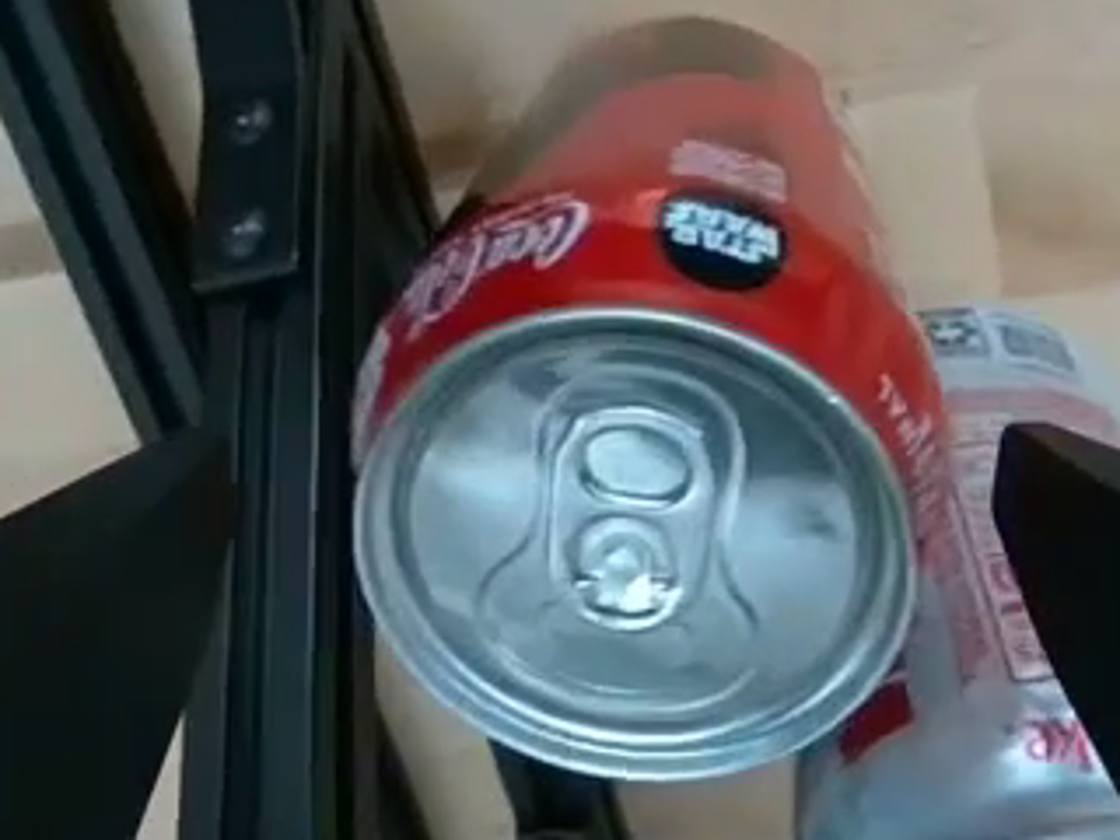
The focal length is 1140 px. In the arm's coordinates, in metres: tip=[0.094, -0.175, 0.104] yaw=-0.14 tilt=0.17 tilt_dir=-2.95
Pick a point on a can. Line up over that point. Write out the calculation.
Can: pixel (649, 400)
Spot straight below the gripper: (626, 478)
Offset right in the picture ≈ 0.002 m
Offset up in the picture ≈ 0.009 m
Picture right, in the arm's axes = (cos(yaw), sin(yaw)) = (cos(-0.14), sin(-0.14)) = (0.990, -0.140)
Picture up, in the arm's axes = (-sin(yaw), cos(yaw)) = (0.140, 0.990)
Move = offset right × picture right + offset up × picture up = 0.002 × (0.990, -0.140) + 0.009 × (0.140, 0.990) = (0.003, 0.009) m
New position = tip + move = (0.094, -0.175) + (0.003, 0.009) = (0.097, -0.166) m
Length of the move = √(0.003² + 0.009²) = 0.009 m
Already lined up (within 0.02 m)? 0.009 < 0.02, so yes
